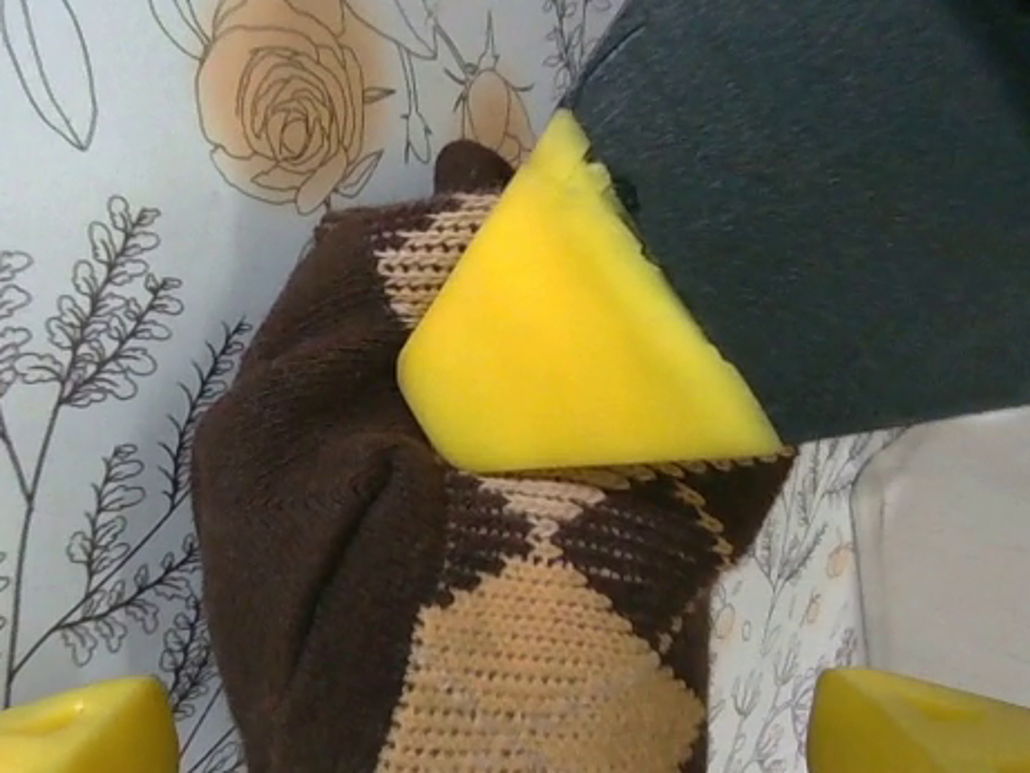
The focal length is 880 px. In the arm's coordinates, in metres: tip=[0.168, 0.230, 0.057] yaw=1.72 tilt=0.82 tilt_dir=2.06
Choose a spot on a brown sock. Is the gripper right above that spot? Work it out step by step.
Brown sock: at (463, 662)
Where the gripper would land: (493, 715)
Gap right in the picture ≈ -0.006 m
Gap up in the picture ≈ 0.009 m
Picture right, in the arm's axes = (cos(yaw), sin(yaw)) = (cos(1.72), sin(1.72)) = (-0.149, 0.989)
Picture up, in the arm's axes = (-sin(yaw), cos(yaw)) = (-0.989, -0.149)
Move = gap right * picture right + gap up * picture up = -0.006 * (-0.149, 0.989) + 0.009 * (-0.989, -0.149) = (-0.008, -0.007) m
Target = tip + move = (0.168, 0.230) + (-0.008, -0.007) = (0.160, 0.223) m
Distance to move = sqrt((-0.008)^2 + (-0.007)^2) = 0.011 m
Lined up (within 0.02 m)? 0.011 < 0.02, so yes
